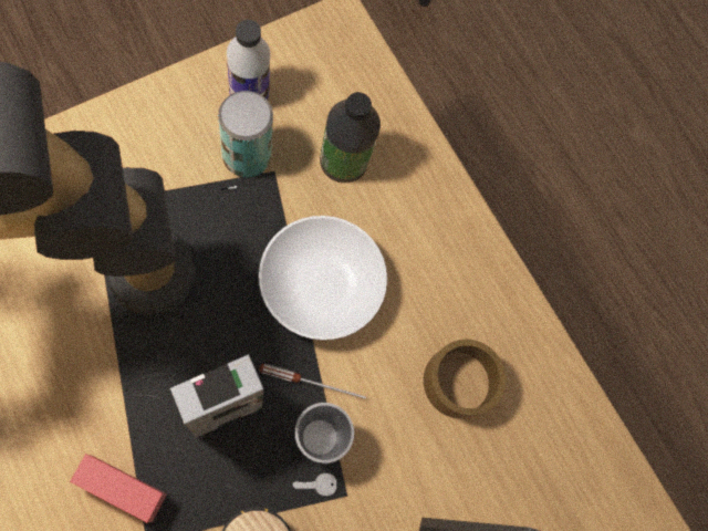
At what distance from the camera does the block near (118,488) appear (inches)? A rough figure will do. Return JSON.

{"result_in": 35}

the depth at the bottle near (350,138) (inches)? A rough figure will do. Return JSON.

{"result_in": 38}

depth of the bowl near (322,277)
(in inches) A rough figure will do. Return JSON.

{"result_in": 41}

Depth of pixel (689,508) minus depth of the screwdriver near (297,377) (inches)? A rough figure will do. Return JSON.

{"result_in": 28}

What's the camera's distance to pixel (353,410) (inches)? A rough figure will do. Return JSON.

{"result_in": 39}

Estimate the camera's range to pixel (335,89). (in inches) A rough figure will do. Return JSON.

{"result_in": 44}

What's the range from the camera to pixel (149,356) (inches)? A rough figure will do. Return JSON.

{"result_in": 39}

